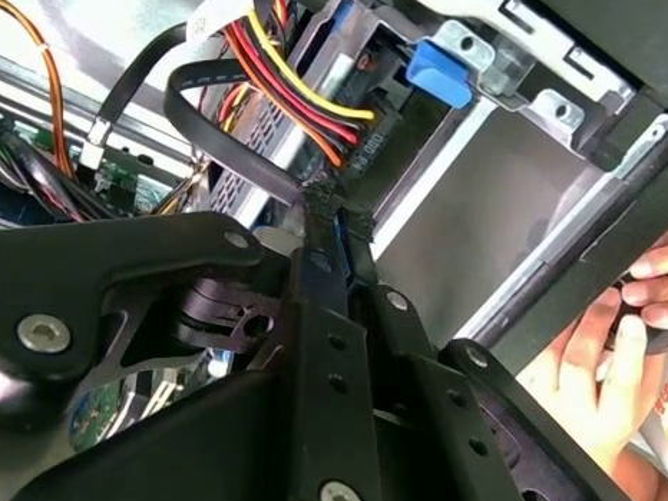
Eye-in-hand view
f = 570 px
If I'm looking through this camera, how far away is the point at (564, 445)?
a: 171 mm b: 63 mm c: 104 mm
c

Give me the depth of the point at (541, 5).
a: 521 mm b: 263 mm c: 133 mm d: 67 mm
c

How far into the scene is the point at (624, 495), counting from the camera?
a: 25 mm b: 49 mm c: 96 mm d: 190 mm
c

